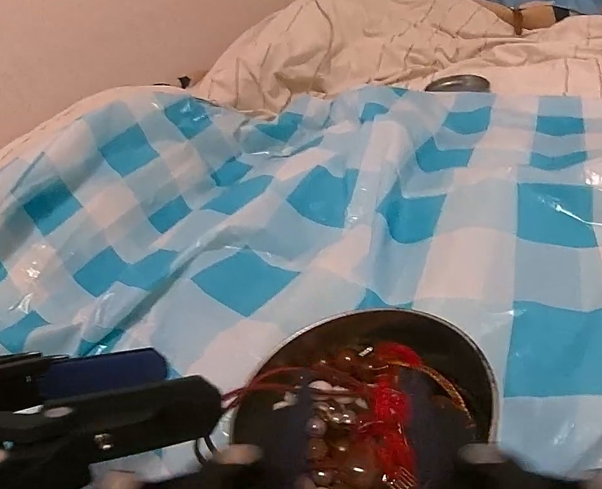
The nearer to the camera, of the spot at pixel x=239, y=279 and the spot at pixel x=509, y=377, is the spot at pixel x=509, y=377.
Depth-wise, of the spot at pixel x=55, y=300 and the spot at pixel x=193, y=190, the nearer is the spot at pixel x=55, y=300.
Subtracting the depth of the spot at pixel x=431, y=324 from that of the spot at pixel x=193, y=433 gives -4.3 cm.
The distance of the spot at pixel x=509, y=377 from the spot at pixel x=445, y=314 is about 5.1 cm.
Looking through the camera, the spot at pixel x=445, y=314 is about 19.1 cm away.
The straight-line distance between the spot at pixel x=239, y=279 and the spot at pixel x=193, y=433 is 16.8 cm.
